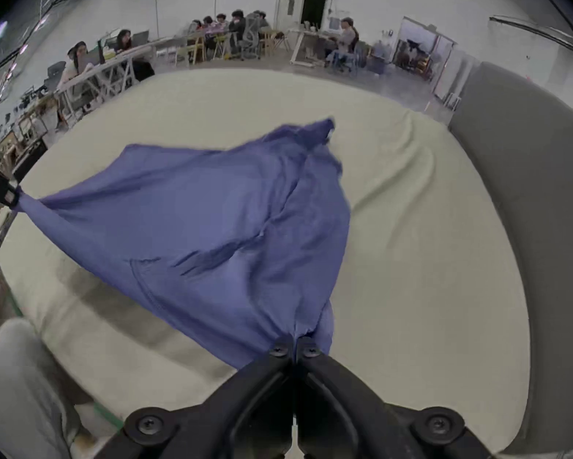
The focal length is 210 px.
Question: Please determine how far apart the surface at [141, 386] and the surface at [230, 277] are. In millimetres, please.
Answer: Approximately 196 mm.

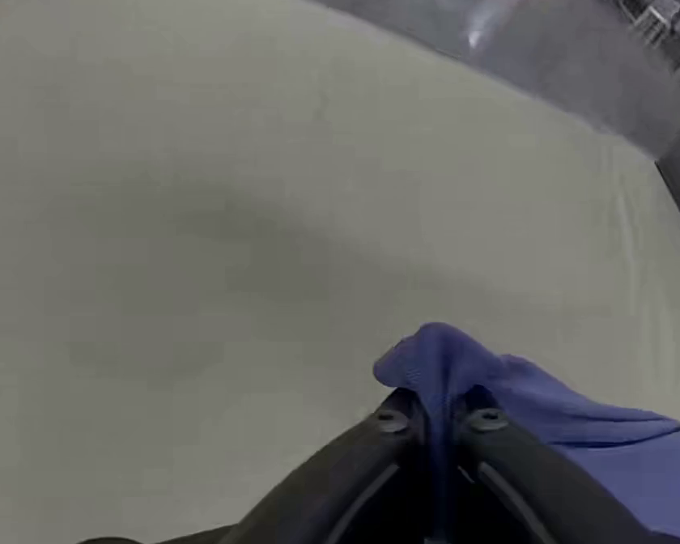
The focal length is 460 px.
Question: Please determine how far apart the surface at [59, 317] and the surface at [112, 29] are. In millimetres, please.
Answer: Approximately 556 mm.

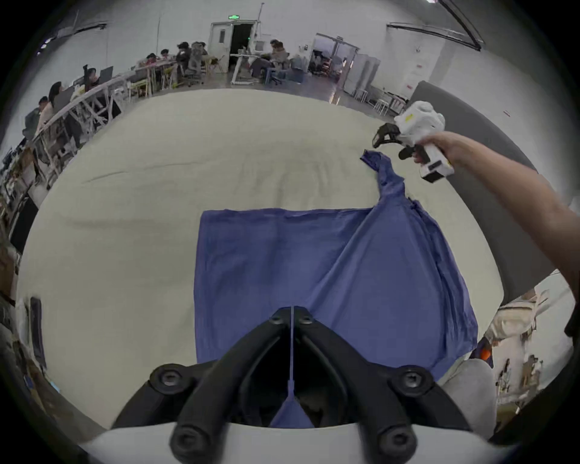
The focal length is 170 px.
Question: Please determine how far apart the surface at [183, 340] and the surface at [331, 150] are. In millimetres, please.
Answer: Approximately 547 mm.

